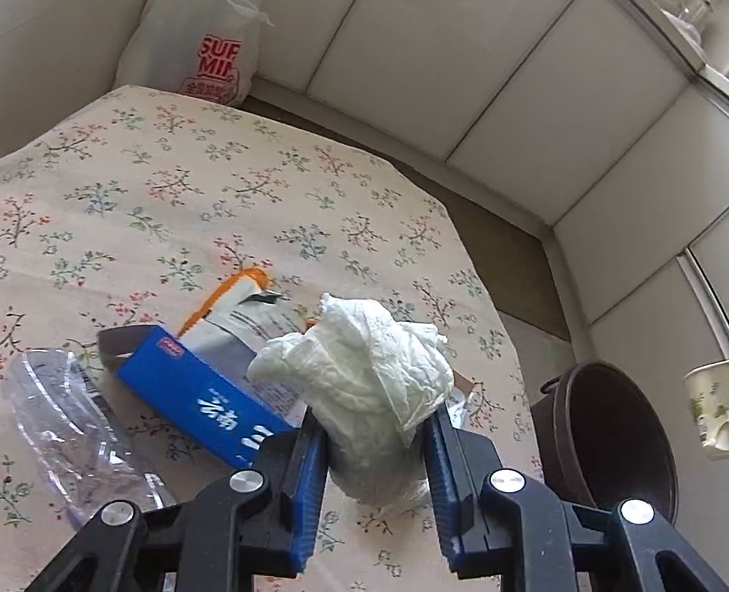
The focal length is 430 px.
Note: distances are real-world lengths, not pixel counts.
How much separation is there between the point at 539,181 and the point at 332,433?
3.832 feet

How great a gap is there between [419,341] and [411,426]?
2.3 centimetres

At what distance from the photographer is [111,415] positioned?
206 millimetres

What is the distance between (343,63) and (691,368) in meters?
0.990

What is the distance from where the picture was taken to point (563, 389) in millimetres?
422

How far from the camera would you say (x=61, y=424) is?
173 mm

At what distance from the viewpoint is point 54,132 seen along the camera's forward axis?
320mm

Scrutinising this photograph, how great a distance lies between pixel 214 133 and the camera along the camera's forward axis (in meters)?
0.441

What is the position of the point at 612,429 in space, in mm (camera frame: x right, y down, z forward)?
(361, 196, 532)

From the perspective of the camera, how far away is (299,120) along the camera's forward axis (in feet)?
3.298

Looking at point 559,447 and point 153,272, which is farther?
point 559,447

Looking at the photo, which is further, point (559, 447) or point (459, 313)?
point (459, 313)

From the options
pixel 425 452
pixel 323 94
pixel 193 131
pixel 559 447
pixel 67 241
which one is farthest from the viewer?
pixel 323 94

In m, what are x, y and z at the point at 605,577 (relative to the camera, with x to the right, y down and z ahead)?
(0.042, 0.050, 0.055)

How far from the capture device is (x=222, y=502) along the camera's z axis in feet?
0.223

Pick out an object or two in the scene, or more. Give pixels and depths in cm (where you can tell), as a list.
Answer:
- cup [728, 399]: 26.6 cm
- crushed clear plastic bottle [72, 427]
- blue carton [197, 399]: 21.5 cm
- orange-edged packet [239, 308]: 28.9 cm
- white plastic shopping bag [204, 22]: 63.9 cm
- floral tablecloth [37, 225]: 27.3 cm

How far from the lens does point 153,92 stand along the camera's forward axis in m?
0.439

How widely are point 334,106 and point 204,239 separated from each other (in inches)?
29.97
